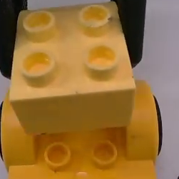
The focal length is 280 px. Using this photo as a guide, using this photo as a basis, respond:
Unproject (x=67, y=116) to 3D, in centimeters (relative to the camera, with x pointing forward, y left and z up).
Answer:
(7.6, 0.6, -0.7)

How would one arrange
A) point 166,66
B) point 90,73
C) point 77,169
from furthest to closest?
point 166,66 → point 77,169 → point 90,73

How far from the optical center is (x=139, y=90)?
10.2 centimetres

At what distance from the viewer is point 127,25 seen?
81mm

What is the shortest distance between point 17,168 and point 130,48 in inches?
2.13

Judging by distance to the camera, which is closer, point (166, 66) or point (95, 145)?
point (95, 145)

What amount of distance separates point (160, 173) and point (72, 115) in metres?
0.062

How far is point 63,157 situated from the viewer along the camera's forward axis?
0.094 meters

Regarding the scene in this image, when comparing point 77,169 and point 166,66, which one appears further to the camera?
point 166,66

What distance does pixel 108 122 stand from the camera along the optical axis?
0.263 feet

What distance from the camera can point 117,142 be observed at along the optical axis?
0.096 meters

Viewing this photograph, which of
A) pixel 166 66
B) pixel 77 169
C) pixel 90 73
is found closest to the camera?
pixel 90 73

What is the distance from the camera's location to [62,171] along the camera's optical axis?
92 millimetres

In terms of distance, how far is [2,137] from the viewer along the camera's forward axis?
93 mm

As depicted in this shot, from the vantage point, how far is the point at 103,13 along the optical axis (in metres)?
0.083

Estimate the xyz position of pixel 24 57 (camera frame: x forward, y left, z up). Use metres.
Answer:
(0.075, 0.017, 0.009)

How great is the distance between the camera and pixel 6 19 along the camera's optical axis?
78 millimetres

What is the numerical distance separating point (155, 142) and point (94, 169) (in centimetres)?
2.3

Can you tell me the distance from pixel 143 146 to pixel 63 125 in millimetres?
30

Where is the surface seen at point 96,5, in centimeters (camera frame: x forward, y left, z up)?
(8.4, -0.2, 2.5)

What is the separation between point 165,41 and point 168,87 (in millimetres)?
36

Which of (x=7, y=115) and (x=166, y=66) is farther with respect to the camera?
(x=166, y=66)
